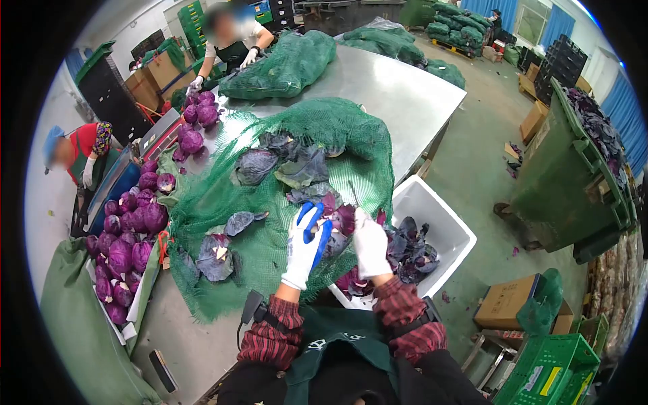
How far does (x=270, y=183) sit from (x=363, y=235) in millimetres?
294

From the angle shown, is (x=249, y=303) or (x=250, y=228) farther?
(x=250, y=228)

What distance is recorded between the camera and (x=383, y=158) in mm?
550

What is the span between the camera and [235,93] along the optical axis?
32.06 inches

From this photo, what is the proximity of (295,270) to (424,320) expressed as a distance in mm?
271

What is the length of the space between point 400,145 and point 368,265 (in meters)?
0.466

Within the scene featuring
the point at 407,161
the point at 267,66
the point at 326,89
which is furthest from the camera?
the point at 326,89

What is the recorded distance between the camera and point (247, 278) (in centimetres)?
47.7

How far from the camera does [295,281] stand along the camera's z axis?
1.239 feet

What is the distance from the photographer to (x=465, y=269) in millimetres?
1259

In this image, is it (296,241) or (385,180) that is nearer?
(296,241)

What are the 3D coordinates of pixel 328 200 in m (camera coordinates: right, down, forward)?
(-0.033, -0.031, 0.506)

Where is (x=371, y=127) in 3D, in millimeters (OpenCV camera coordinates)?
(79, -237, 539)

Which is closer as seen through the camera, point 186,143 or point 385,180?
point 385,180

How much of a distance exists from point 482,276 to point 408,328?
1293 mm

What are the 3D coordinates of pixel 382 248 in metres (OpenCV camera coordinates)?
(0.083, 0.073, 0.427)

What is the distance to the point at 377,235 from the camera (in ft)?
1.412

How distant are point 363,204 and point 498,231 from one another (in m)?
1.475

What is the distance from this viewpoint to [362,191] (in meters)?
0.603

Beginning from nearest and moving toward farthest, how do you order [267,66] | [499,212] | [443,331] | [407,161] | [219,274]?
[443,331], [219,274], [407,161], [267,66], [499,212]

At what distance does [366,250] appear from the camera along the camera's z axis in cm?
40.4

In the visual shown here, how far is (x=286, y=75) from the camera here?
0.721m

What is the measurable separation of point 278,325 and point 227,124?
0.904 m
